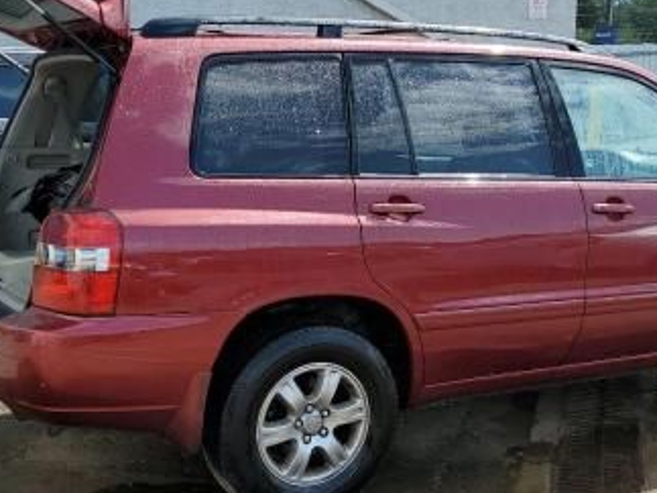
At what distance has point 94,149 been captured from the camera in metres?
3.75

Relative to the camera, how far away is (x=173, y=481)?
4.55 meters

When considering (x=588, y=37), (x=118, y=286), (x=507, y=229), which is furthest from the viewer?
(x=588, y=37)

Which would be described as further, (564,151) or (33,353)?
(564,151)

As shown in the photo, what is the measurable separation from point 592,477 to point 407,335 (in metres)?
1.19

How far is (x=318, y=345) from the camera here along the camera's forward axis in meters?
3.96

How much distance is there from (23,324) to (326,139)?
1.29m

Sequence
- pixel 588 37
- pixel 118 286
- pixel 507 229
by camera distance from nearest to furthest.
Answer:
pixel 118 286, pixel 507 229, pixel 588 37

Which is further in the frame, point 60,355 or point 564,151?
point 564,151

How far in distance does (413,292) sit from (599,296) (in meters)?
0.94

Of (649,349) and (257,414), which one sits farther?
(649,349)

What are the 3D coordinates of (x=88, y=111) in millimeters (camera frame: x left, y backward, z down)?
(1112, -5008, -626)

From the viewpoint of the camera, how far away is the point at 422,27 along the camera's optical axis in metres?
4.53

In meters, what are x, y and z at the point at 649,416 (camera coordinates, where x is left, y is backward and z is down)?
(-1.65, -5.44, 0.87)

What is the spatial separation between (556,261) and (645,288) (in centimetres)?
54

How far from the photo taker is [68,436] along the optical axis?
5.05 metres

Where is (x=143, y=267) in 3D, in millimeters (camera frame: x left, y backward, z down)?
(624, -3622, 73)

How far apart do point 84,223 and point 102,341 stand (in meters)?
0.40

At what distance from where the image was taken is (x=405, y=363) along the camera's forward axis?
430 centimetres

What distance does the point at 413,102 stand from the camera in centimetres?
426

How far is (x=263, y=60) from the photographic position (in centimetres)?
403

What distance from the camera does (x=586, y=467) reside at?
478 centimetres

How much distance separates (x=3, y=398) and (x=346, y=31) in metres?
1.98
